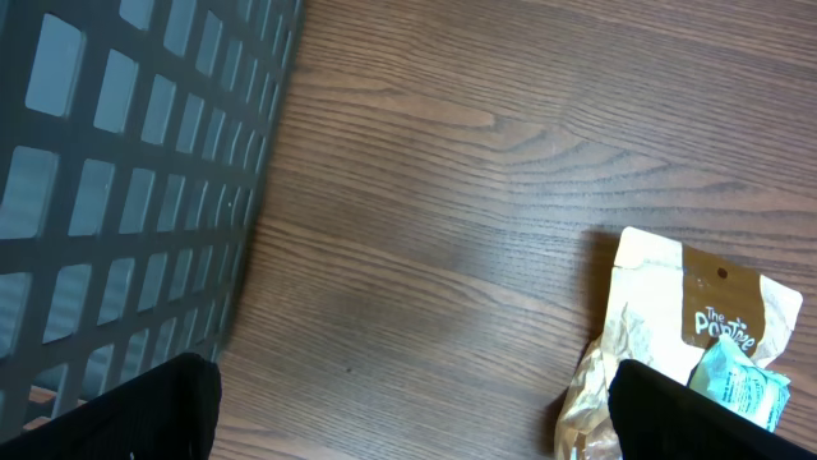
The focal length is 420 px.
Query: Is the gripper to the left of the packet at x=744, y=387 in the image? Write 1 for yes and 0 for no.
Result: 1
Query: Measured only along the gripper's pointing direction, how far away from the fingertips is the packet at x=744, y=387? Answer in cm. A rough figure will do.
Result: It's 10 centimetres.
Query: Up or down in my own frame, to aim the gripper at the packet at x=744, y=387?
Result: Move the gripper down.
